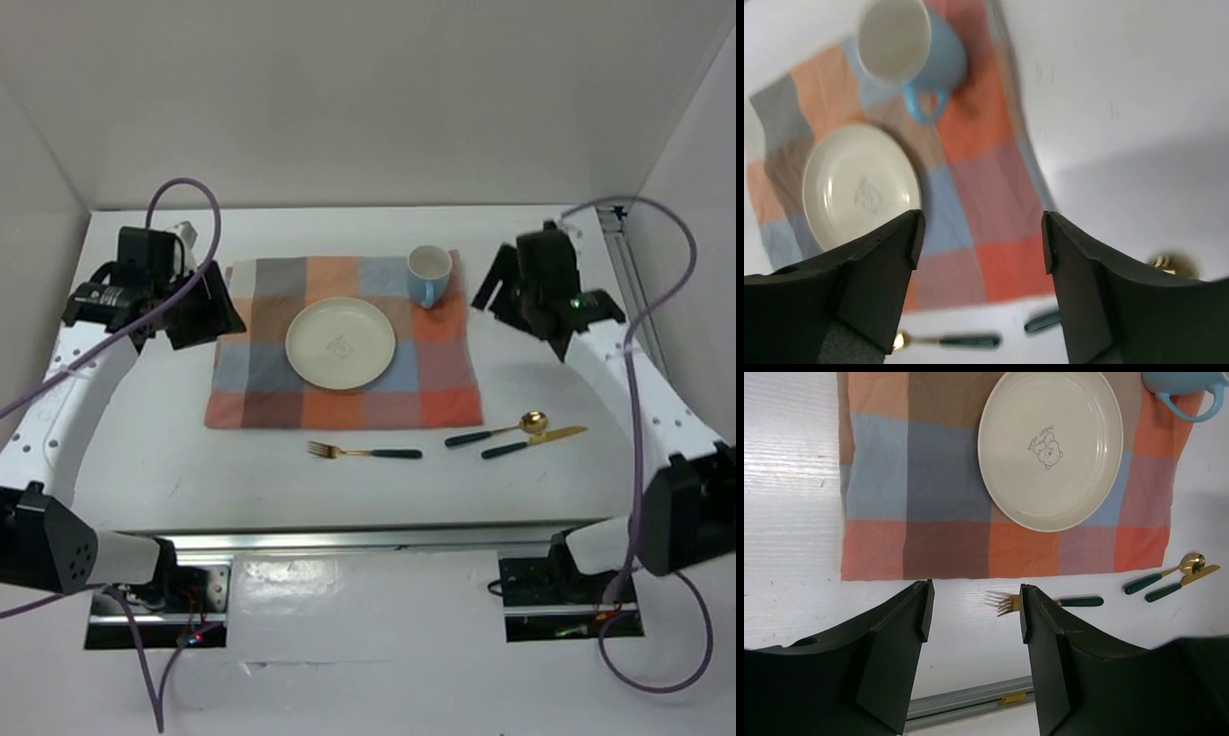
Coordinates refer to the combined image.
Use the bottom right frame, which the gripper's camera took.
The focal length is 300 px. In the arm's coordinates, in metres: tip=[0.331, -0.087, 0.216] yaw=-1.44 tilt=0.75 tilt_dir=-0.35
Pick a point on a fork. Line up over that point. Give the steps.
Fork: at (1081, 602)
Where the gripper would land: (911, 533)
Gap right in the picture ≈ 0.248 m
Gap up in the picture ≈ -0.119 m
Picture right, in the arm's axes = (cos(yaw), sin(yaw)) = (cos(-1.44), sin(-1.44)) = (0.130, -0.991)
Picture up, in the arm's axes = (-sin(yaw), cos(yaw)) = (0.991, 0.130)
Move = gap right × picture right + gap up × picture up = 0.248 × (0.130, -0.991) + (-0.119) × (0.991, 0.130) = (-0.086, -0.261) m
Goal = tip + move = (0.331, -0.087) + (-0.086, -0.261) = (0.245, -0.348) m
Length of the move = √((-0.086)² + (-0.261)²) = 0.275 m
Already lined up (within 0.02 m)? 0.275 ≥ 0.02, so no
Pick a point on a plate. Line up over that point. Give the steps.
Plate: at (1051, 448)
Where the gripper would land: (911, 533)
Gap right in the picture ≈ 0.173 m
Gap up in the picture ≈ 0.097 m
Picture right, in the arm's axes = (cos(yaw), sin(yaw)) = (cos(-1.44), sin(-1.44)) = (0.130, -0.991)
Picture up, in the arm's axes = (-sin(yaw), cos(yaw)) = (0.991, 0.130)
Move = gap right × picture right + gap up × picture up = 0.173 × (0.130, -0.991) + 0.097 × (0.991, 0.130) = (0.119, -0.159) m
Goal = tip + move = (0.331, -0.087) + (0.119, -0.159) = (0.450, -0.246) m
Length of the move = √(0.119² + (-0.159)²) = 0.199 m
Already lined up (within 0.02 m)? 0.199 ≥ 0.02, so no
